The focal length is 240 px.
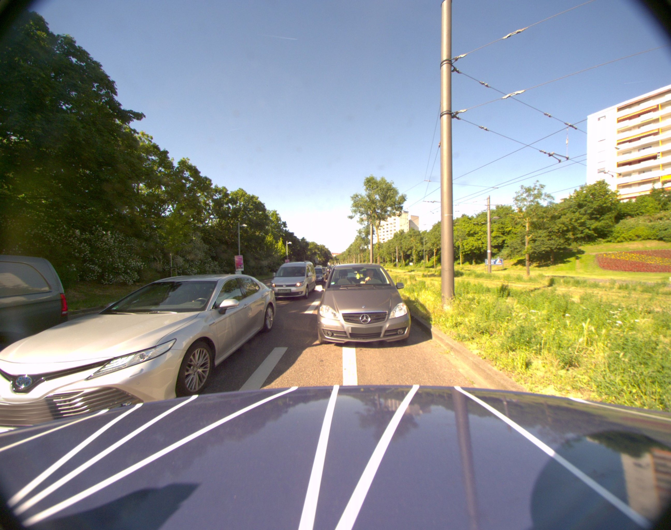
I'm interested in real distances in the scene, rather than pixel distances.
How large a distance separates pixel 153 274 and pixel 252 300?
16799mm

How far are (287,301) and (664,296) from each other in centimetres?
1649

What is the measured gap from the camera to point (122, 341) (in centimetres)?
264

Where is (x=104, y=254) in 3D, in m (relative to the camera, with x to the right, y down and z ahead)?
(-13.99, -0.79, 14.18)

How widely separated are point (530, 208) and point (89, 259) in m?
30.2

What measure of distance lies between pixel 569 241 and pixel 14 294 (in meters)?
47.8

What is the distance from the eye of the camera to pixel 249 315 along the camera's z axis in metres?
4.64

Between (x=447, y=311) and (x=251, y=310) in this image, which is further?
(x=447, y=311)

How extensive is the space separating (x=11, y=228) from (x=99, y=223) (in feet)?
16.0

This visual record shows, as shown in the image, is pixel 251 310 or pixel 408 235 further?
pixel 408 235

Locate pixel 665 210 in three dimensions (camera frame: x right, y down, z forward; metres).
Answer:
(46.19, -8.00, 33.13)

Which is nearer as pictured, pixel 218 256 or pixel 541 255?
pixel 218 256

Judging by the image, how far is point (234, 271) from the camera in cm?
2872

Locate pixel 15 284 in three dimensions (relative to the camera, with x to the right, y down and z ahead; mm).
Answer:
(-4614, 238, 3384)

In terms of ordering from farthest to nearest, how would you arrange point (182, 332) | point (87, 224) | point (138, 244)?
point (138, 244), point (87, 224), point (182, 332)

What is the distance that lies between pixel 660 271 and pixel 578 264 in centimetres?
774

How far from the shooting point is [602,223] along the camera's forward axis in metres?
34.3

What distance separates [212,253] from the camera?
88.7 ft

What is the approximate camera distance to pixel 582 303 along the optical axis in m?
7.20

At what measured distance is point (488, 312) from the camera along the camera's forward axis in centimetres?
586

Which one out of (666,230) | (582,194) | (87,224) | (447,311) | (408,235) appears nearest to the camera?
(447,311)

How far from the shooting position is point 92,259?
45.0 feet

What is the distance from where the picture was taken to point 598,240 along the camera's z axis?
117ft
